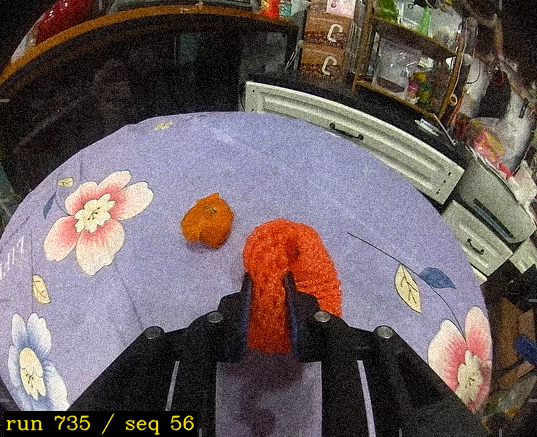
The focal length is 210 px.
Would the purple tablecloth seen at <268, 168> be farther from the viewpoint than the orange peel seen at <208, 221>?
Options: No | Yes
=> Yes
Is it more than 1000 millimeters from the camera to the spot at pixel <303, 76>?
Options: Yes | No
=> No
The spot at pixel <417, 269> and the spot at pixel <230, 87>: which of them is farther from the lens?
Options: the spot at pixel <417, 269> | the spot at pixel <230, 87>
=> the spot at pixel <230, 87>
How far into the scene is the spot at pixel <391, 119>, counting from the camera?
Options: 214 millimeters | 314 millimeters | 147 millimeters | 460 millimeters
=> 460 millimeters
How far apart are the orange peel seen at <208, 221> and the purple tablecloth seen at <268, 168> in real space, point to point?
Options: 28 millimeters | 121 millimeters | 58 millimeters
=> 121 millimeters
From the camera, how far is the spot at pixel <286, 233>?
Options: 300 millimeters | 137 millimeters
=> 137 millimeters
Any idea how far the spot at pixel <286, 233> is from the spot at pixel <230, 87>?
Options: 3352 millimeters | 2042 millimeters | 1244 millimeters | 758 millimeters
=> 1244 millimeters
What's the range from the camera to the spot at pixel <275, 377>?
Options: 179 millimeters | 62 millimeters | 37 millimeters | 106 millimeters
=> 106 millimeters
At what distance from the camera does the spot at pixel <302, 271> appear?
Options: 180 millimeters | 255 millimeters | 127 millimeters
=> 127 millimeters
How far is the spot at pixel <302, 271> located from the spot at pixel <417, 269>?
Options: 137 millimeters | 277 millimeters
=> 137 millimeters
